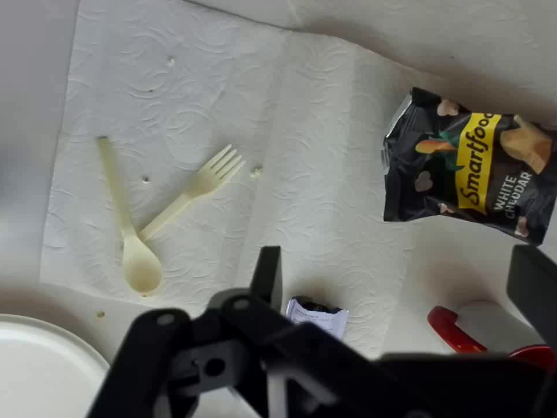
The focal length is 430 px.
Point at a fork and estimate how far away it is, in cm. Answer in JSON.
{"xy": [223, 166], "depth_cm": 39.1}
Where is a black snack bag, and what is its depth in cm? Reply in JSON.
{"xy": [475, 164], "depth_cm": 35.8}
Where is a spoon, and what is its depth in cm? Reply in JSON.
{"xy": [143, 269], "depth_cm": 40.1}
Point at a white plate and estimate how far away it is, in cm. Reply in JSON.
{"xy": [24, 372], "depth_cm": 41.1}
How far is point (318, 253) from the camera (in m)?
0.409
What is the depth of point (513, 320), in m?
0.365
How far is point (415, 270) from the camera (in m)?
0.415
